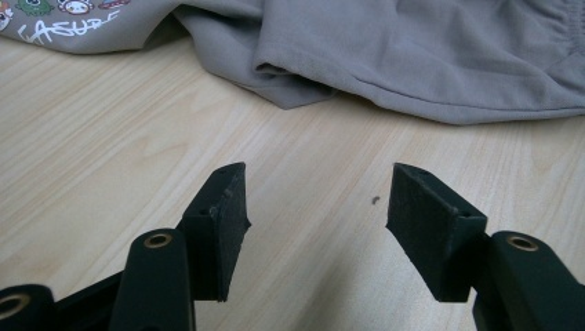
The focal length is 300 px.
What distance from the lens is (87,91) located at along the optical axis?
182mm

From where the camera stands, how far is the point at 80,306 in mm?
61

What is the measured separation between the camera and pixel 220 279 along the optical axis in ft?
0.241

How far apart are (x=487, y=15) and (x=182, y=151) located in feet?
0.792

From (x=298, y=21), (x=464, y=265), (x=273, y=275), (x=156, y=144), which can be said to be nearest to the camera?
(x=464, y=265)

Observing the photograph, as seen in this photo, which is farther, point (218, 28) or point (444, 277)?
point (218, 28)

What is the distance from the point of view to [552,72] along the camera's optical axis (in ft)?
0.646

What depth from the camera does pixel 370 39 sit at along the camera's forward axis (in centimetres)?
20.3

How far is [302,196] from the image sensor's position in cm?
15.1

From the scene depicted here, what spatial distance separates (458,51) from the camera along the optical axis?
8.10 inches

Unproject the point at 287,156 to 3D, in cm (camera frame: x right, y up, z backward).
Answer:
(-0.3, 0.5, -16.2)

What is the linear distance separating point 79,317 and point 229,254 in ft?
0.110

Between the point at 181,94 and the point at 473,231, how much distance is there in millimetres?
168

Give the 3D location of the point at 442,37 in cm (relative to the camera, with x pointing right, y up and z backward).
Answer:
(10.7, 9.1, -21.2)

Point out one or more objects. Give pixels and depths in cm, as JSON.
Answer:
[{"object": "shorts", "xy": [414, 55], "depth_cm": 20.1}]

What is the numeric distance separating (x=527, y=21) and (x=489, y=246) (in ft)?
0.747

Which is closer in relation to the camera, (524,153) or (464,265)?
(464,265)

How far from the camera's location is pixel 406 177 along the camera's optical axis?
91 mm
